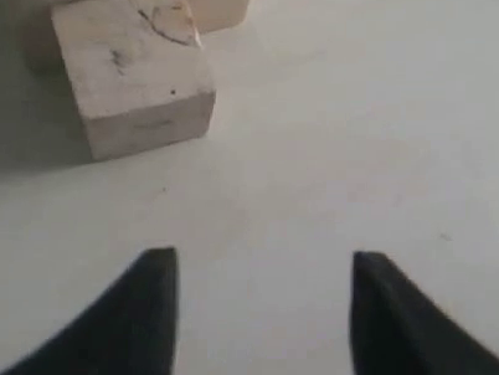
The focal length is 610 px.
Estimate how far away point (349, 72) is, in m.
0.233
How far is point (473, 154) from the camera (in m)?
0.229
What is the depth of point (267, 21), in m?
0.234
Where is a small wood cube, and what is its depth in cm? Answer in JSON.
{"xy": [138, 70], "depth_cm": 17.7}
